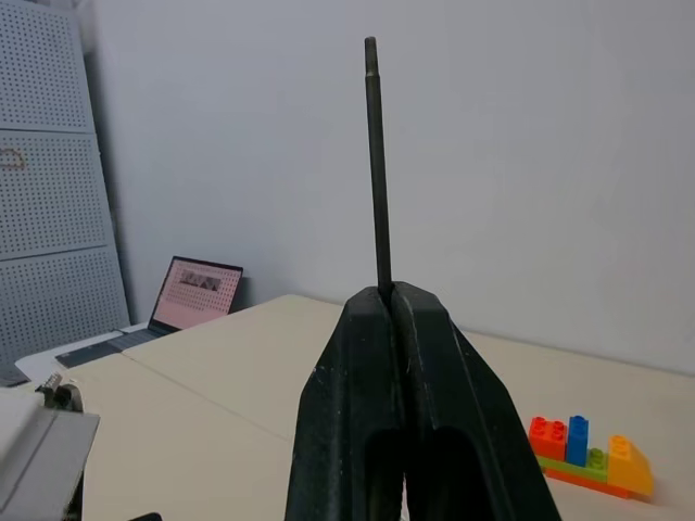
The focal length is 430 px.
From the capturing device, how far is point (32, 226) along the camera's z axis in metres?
1.104

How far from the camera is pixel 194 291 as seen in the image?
1034 mm

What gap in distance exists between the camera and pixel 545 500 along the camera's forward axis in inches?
2.11

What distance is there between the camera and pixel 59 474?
134 millimetres

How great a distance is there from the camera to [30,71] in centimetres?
106.6

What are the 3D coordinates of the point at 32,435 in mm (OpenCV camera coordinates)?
(-100, 56, 137)

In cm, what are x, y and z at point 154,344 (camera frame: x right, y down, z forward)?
(-30.6, 13.5, 70.0)

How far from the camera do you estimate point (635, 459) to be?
34.2 centimetres

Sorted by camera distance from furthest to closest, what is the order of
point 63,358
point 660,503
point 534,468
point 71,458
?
point 63,358, point 660,503, point 71,458, point 534,468

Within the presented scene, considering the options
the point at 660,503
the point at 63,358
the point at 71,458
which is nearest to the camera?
the point at 71,458

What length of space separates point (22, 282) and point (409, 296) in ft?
4.319

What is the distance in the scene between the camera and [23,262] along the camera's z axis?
109.6cm

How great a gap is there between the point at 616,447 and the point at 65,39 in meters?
1.435

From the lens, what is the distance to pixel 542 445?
37.1cm

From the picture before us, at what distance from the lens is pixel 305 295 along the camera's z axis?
0.891m

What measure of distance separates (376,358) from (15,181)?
1.314m

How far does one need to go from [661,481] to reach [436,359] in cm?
42.4

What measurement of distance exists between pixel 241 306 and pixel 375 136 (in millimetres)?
964

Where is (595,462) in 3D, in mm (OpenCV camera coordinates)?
(213, 167, 353)

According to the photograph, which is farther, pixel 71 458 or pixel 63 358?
pixel 63 358

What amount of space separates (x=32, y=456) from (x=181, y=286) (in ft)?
3.211

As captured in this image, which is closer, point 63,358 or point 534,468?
point 534,468
